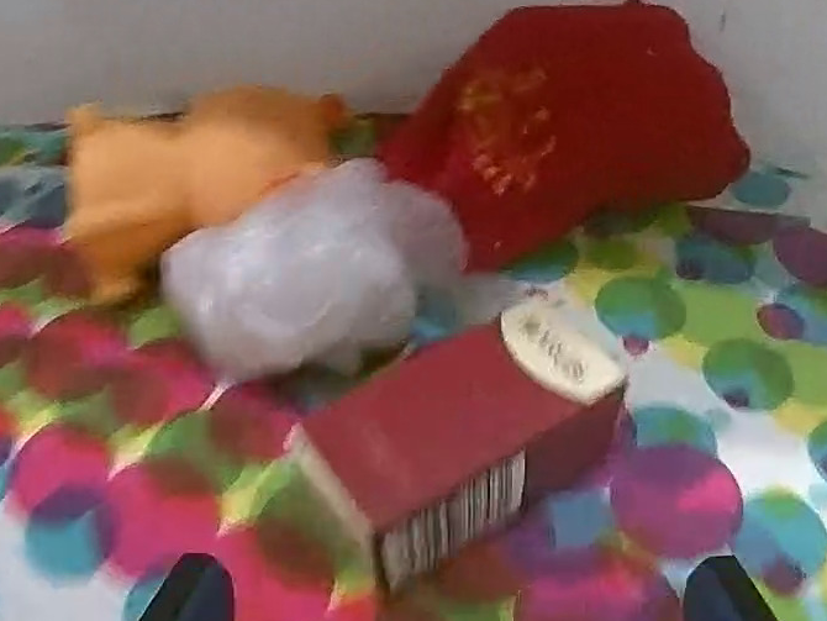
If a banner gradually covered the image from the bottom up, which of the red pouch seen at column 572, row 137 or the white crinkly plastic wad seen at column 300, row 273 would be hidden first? The white crinkly plastic wad
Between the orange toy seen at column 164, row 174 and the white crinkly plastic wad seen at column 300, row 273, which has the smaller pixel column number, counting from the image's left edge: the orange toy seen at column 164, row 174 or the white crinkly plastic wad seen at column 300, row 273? The orange toy
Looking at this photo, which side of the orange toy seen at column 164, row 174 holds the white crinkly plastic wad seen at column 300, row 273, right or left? Right
